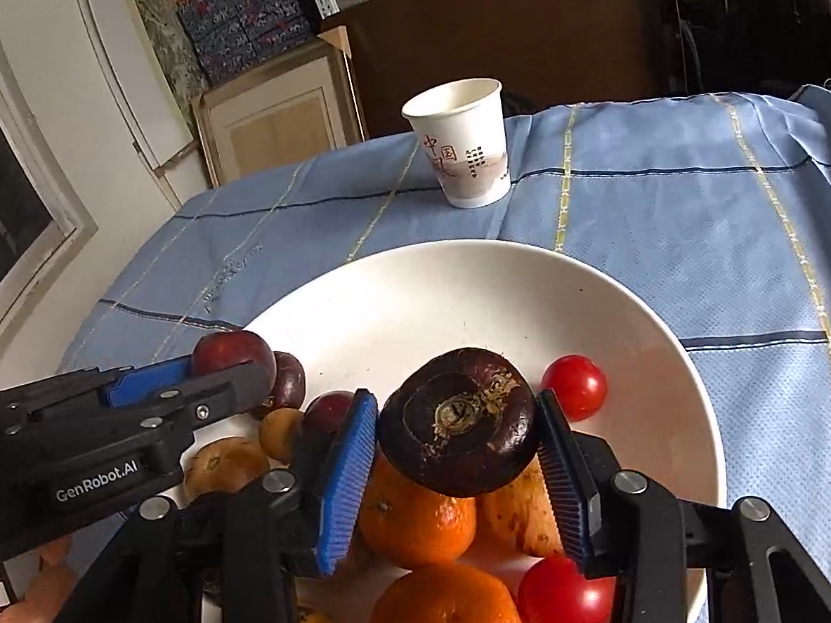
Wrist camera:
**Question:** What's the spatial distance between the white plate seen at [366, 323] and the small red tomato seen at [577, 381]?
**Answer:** ~12.9 centimeters

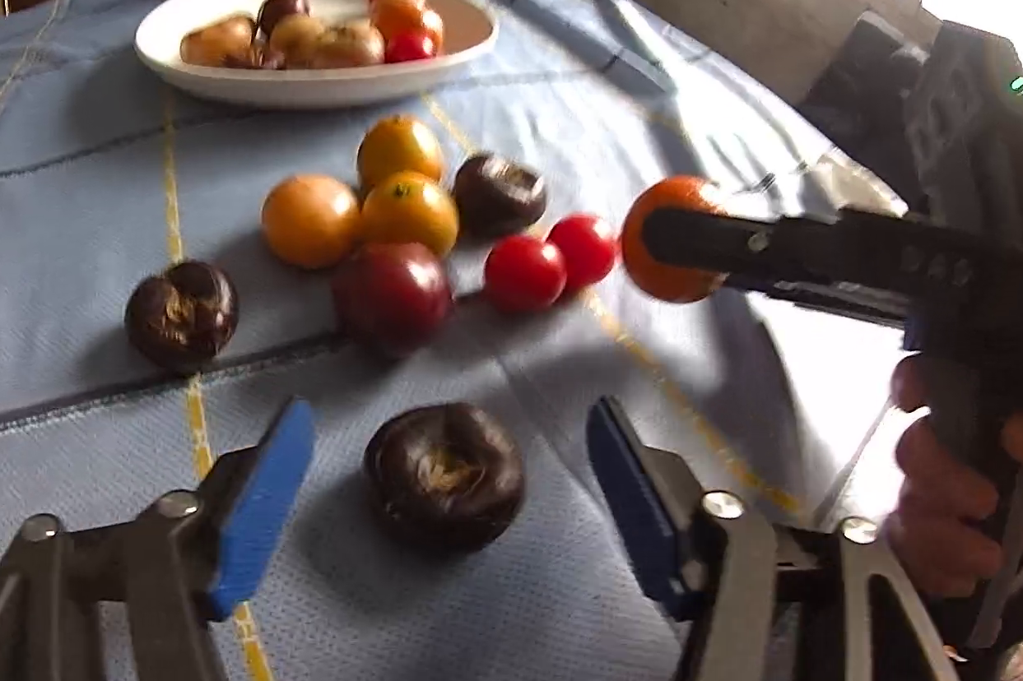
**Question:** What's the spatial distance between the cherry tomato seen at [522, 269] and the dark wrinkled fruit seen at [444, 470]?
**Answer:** ~8.7 centimeters

